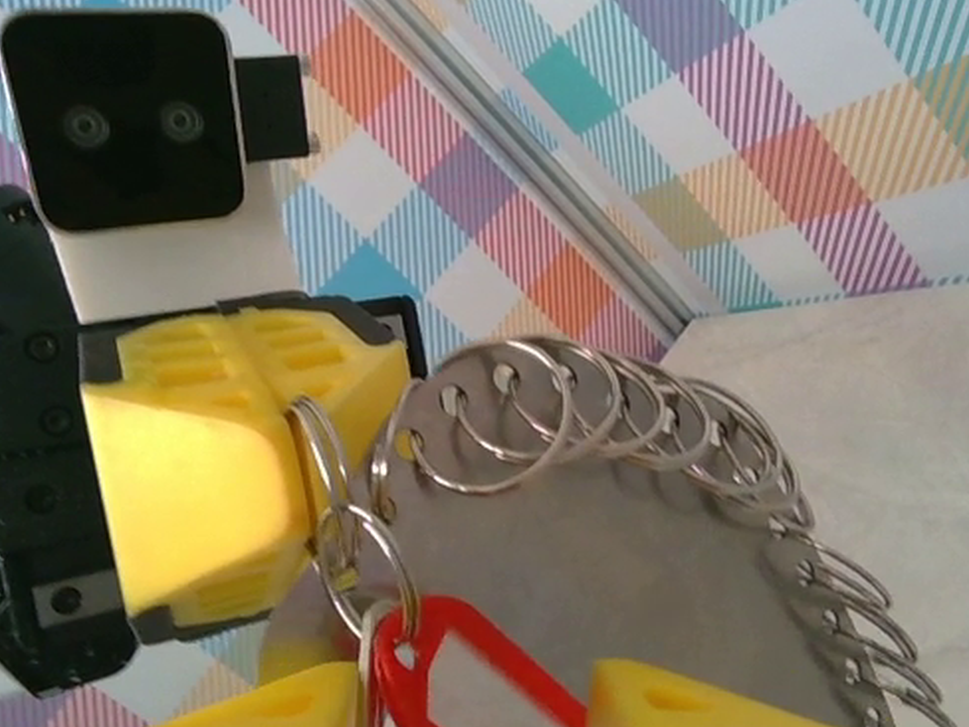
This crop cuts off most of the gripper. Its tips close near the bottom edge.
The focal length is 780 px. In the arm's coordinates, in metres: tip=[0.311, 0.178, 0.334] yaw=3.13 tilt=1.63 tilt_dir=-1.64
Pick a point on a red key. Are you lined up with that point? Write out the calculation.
Red key: at (514, 714)
Where the gripper would land if lowered straight down: (476, 700)
Offset right in the picture ≈ 0.004 m
Offset up in the picture ≈ -0.005 m
Picture right, in the arm's axes = (cos(yaw), sin(yaw)) = (cos(3.13), sin(3.13)) = (-1.000, 0.012)
Picture up, in the arm's axes = (-sin(yaw), cos(yaw)) = (-0.012, -1.000)
Move = offset right × picture right + offset up × picture up = 0.004 × (-1.000, 0.012) + (-0.005) × (-0.012, -1.000) = (-0.004, 0.005) m
Goal = tip + move = (0.311, 0.178) + (-0.004, 0.005) = (0.307, 0.183) m
Distance to move = √((-0.004)² + 0.005²) = 0.006 m
Lined up (within 0.02 m)? 0.006 < 0.02, so yes
